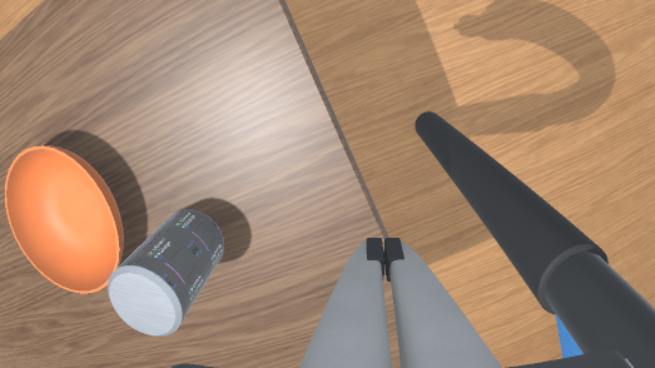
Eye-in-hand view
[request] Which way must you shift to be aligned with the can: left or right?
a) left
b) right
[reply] a) left
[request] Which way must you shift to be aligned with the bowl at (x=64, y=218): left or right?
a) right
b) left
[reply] b) left
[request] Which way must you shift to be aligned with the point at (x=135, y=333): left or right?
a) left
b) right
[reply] a) left
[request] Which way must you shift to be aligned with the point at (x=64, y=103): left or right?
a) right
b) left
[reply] b) left
